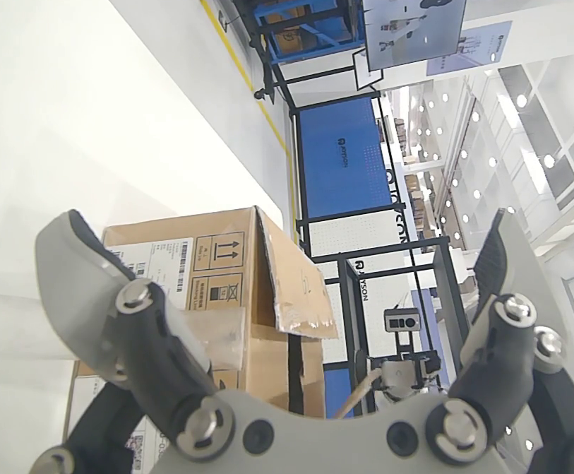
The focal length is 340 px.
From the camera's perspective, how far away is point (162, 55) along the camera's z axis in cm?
165.9

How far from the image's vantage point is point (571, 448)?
0.205 feet

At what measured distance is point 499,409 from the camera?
6.1cm

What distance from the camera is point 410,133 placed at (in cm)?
521.2

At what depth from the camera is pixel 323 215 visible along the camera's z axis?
3549mm

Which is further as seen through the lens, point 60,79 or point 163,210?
point 163,210

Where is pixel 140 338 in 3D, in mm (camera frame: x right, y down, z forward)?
(-31, 21, 79)

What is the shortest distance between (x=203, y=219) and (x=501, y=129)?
19.536ft

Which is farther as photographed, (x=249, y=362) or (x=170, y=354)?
(x=249, y=362)

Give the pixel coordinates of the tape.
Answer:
(211, 325)

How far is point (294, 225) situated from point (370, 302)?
3.508 ft

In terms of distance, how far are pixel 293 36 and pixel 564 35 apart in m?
2.91

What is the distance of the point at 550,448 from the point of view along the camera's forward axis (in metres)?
0.07

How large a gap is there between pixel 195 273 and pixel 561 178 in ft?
18.90

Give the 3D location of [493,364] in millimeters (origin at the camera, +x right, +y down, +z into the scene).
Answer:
(42, 26, 67)

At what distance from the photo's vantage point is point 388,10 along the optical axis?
92.49 inches

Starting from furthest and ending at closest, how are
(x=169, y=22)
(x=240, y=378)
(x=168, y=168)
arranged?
(x=169, y=22) → (x=168, y=168) → (x=240, y=378)

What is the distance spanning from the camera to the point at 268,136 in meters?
3.14
